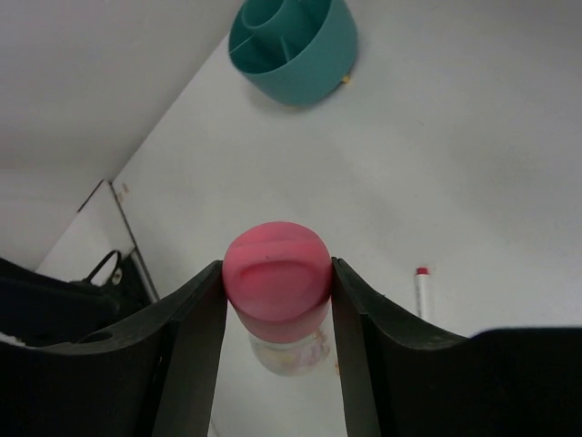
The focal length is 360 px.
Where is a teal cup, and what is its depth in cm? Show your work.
Position in the image: (294, 47)
Edges: (229, 52), (356, 52)
Apparent size = 356 - 229 = 127 px
True size ≈ 15.6 cm
Depth = focal length * true size / apparent size = 360 * 15.6 / 127 = 44.2 cm
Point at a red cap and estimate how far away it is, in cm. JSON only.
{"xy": [277, 264], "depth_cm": 12.8}
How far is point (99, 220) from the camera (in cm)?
68.1
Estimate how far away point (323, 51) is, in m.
0.389
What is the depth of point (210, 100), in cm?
59.8
